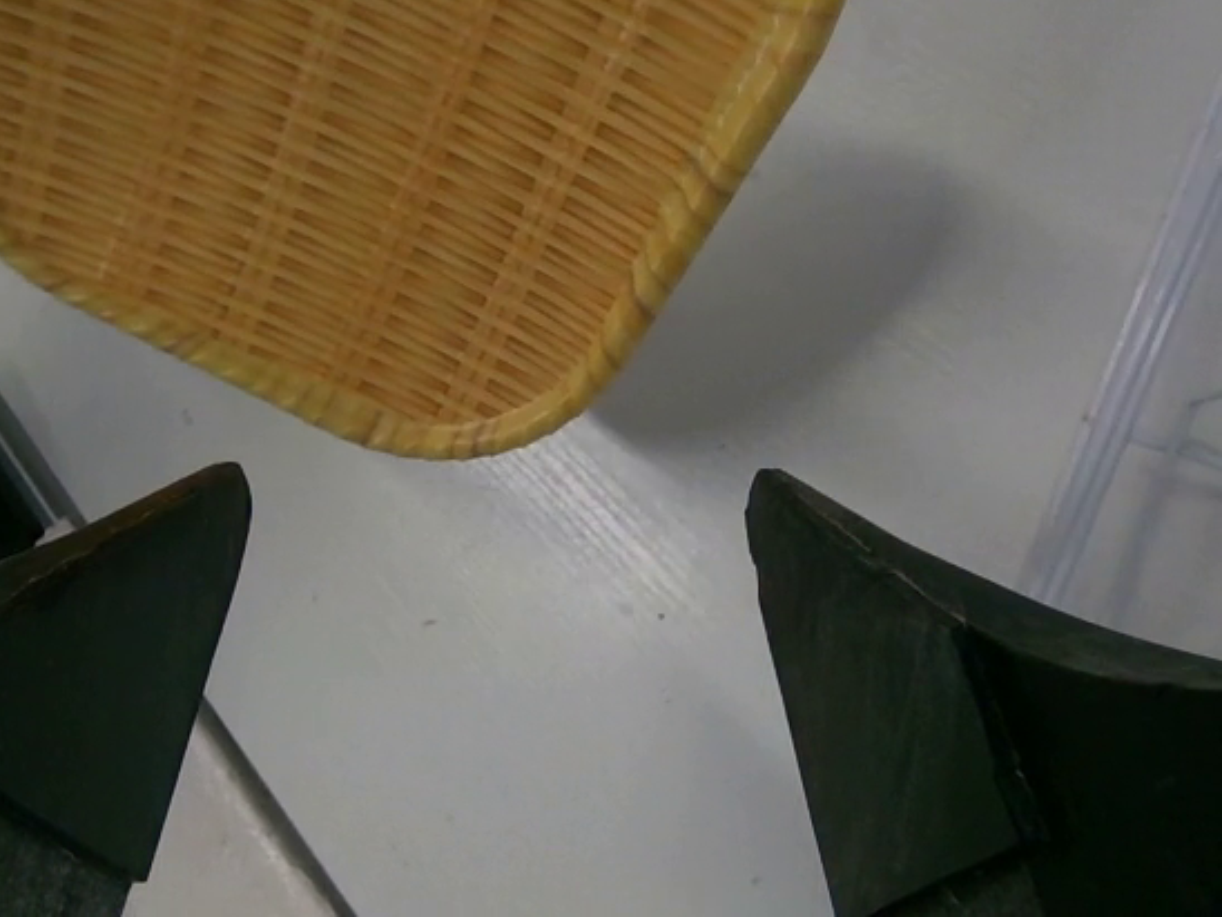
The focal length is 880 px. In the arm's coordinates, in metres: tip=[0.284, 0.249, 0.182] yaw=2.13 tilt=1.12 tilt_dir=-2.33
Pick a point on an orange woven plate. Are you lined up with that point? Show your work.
Orange woven plate: at (382, 126)
Going straight down, the gripper lands at: (741, 510)
Error right in the picture ≈ -0.043 m
Error up in the picture ≈ 0.085 m
Picture right, in the arm's axes = (cos(yaw), sin(yaw)) = (cos(2.13), sin(2.13)) = (-0.531, 0.848)
Picture up, in the arm's axes = (-sin(yaw), cos(yaw)) = (-0.848, -0.531)
Move = error right * picture right + error up * picture up = -0.043 * (-0.531, 0.848) + 0.085 * (-0.848, -0.531) = (-0.049, -0.082) m
Goal = tip + move = (0.284, 0.249) + (-0.049, -0.082) = (0.235, 0.167) m
Length of the move = sqrt((-0.049)^2 + (-0.082)^2) = 0.096 m
Lined up (within 0.02 m)? 0.096 >= 0.02, so no
